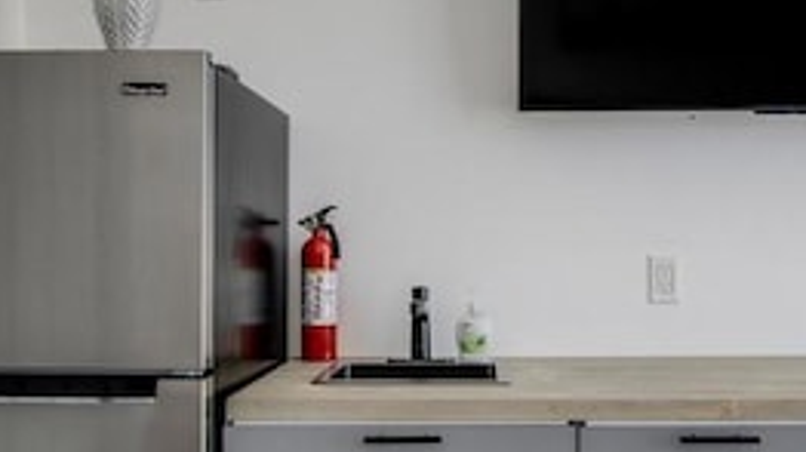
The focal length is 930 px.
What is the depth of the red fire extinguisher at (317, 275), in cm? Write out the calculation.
Opposite edges: (322, 207), (321, 363)
Physical size ≈ 36.8 cm
Apparent size = √((322 − 321)² + (363 − 207)²) = 156 px
Distance from the camera = focal length × physical size / apparent size = 930 × 36.8 / 156 = 219.4 cm
